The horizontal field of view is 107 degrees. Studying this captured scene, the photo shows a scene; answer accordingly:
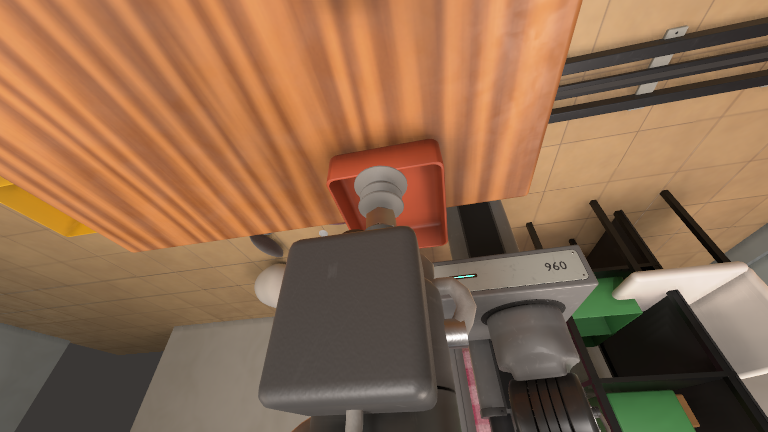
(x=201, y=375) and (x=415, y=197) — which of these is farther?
(x=201, y=375)

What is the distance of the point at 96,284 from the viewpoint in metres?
2.289

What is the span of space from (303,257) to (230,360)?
10.968 feet

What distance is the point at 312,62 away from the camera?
29.7 centimetres

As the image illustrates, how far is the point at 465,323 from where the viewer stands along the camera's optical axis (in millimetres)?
87

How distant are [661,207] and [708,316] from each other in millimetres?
606

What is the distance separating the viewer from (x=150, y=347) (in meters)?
3.715

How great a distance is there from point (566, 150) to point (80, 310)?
13.517 feet

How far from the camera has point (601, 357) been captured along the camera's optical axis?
2182 mm

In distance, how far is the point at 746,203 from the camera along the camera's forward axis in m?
1.677

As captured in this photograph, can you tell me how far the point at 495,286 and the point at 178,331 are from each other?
143.96 inches

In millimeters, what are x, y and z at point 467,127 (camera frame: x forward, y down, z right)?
(363, -112, 105)

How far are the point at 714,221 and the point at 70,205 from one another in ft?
9.576

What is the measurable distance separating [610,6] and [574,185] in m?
0.854

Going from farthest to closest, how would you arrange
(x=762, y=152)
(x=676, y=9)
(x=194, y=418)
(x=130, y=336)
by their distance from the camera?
1. (x=130, y=336)
2. (x=194, y=418)
3. (x=762, y=152)
4. (x=676, y=9)

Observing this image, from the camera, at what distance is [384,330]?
5.3cm

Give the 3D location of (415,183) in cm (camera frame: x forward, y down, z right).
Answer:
(43.2, -4.9, 4.7)

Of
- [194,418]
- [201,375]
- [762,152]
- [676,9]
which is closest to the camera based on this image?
[676,9]

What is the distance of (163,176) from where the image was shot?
1.363ft

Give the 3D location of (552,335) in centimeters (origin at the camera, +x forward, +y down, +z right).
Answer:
(49.4, 20.6, 29.0)

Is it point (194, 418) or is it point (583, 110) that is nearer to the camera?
point (583, 110)

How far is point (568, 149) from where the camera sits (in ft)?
4.374

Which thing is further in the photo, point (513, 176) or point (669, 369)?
point (669, 369)
